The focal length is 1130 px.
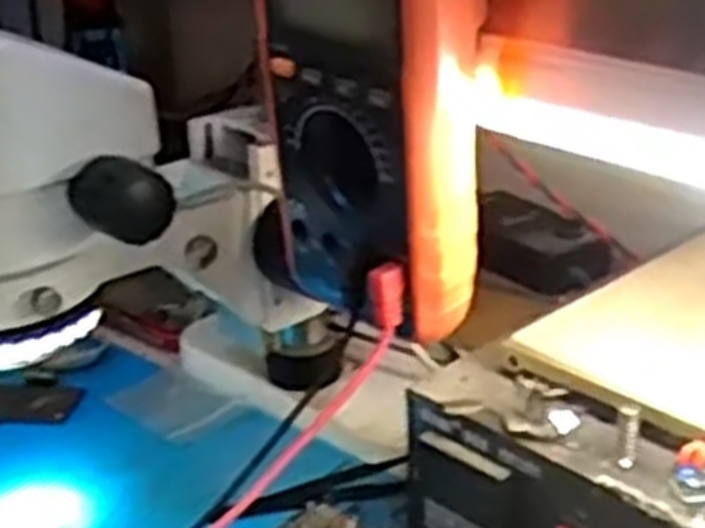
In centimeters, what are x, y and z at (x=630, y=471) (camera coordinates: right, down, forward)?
(11.1, 8.3, 44.5)

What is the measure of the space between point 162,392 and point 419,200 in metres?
0.306

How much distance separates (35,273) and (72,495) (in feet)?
0.542

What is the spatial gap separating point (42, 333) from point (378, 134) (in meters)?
0.181

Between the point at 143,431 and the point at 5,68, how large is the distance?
26.3 centimetres

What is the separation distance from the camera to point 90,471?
0.617 m

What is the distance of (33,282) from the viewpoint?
480 mm

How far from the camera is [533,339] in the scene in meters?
0.511

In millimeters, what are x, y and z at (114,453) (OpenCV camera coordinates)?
(-128, 103, 628)

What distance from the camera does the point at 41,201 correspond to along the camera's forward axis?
0.466m

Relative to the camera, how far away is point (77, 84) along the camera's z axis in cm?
46.6

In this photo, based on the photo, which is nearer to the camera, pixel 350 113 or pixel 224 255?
pixel 350 113

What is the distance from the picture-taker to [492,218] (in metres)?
0.764

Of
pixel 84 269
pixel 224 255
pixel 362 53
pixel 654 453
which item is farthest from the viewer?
pixel 224 255

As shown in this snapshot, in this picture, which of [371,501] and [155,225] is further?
[371,501]

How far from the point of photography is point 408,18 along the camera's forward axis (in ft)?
1.233

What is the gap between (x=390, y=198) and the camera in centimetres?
42.8

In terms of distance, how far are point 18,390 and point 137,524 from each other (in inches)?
6.35

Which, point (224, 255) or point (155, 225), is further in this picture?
point (224, 255)

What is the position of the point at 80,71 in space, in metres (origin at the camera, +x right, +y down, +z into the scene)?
(-0.112, -0.080, 0.474)

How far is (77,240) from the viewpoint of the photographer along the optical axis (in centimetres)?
48.4

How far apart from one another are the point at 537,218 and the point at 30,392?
0.345 m

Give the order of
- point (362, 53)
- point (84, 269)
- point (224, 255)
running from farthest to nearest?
point (224, 255)
point (84, 269)
point (362, 53)
